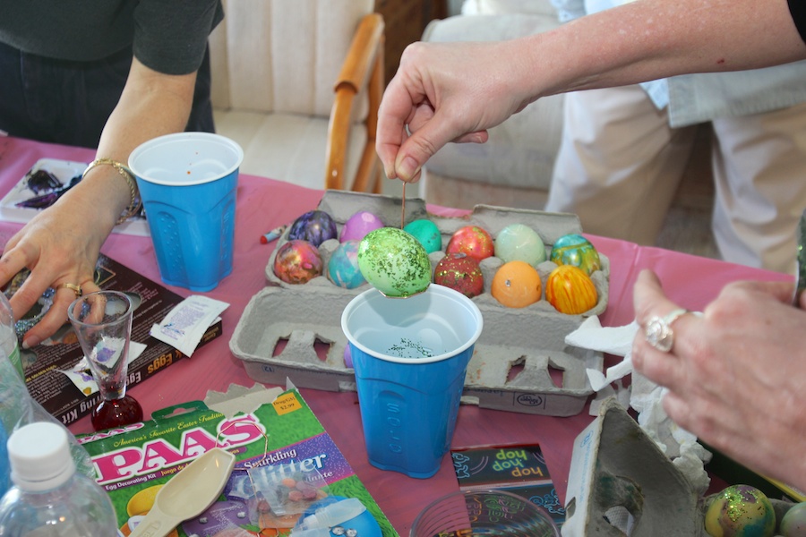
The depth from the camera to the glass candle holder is twenty-nine inches.
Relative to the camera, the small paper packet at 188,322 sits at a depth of thirty-three inches.
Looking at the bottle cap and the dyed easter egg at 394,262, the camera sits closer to the bottle cap.
